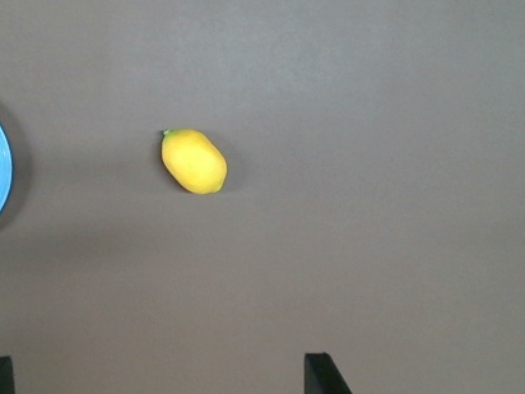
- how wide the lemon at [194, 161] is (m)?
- 0.072 m
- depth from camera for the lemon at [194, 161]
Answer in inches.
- 22.4 in
